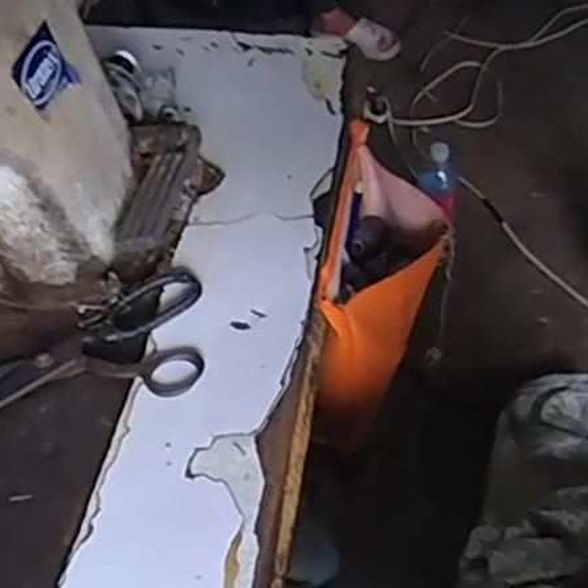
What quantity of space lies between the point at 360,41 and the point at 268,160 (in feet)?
4.896

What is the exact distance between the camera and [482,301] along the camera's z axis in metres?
1.483

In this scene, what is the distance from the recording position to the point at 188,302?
0.504m

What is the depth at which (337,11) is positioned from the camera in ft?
6.548

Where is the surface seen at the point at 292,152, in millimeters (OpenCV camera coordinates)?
(-1, -110, 597)

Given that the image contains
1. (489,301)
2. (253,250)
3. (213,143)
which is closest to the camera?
(253,250)

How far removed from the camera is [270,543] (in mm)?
411

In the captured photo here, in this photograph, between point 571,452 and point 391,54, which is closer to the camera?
point 571,452

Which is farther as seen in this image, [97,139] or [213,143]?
[213,143]

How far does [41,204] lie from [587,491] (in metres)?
0.949

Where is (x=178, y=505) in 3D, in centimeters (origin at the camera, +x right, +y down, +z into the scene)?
(-6.1, 11.3, 41.8)

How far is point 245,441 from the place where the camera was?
0.441m

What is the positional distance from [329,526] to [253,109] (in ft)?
2.408

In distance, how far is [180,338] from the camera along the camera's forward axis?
0.491m

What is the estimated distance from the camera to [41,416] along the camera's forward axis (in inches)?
18.37

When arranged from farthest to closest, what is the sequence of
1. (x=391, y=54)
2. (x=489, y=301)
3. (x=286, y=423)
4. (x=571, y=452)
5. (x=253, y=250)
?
(x=391, y=54)
(x=489, y=301)
(x=571, y=452)
(x=253, y=250)
(x=286, y=423)

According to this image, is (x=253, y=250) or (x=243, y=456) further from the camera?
(x=253, y=250)

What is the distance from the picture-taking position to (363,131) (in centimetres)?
63.9

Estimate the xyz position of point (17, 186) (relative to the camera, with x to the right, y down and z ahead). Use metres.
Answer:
(-0.149, -0.059, 0.433)

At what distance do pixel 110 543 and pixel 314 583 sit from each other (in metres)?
0.221

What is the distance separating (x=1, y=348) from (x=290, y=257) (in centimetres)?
19.2

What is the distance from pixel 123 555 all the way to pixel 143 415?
0.274ft

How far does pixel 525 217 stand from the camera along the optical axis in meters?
1.552
